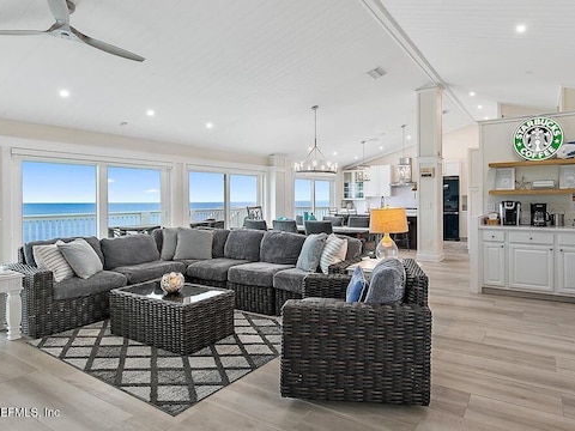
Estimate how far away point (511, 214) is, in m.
5.00
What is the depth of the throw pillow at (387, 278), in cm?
235.2
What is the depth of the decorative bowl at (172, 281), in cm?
349.3
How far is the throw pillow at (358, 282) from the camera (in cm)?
249.5
